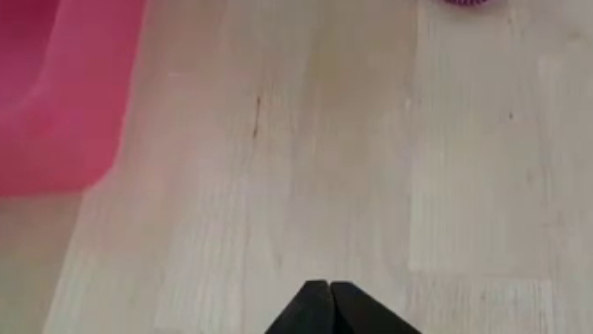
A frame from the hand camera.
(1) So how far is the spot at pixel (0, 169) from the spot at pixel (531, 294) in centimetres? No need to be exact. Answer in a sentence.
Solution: My estimate is 21 cm.
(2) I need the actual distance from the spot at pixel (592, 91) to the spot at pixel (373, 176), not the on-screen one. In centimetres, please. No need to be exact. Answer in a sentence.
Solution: The distance is about 9 cm.
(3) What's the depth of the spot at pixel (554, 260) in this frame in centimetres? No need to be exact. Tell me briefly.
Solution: Roughly 20 cm.
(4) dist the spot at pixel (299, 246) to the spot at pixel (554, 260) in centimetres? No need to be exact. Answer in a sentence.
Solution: I get 9 cm.
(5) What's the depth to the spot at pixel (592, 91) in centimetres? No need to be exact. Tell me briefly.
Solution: Looks like 23 cm.
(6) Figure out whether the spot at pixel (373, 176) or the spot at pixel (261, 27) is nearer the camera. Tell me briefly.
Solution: The spot at pixel (373, 176), by the look of it.
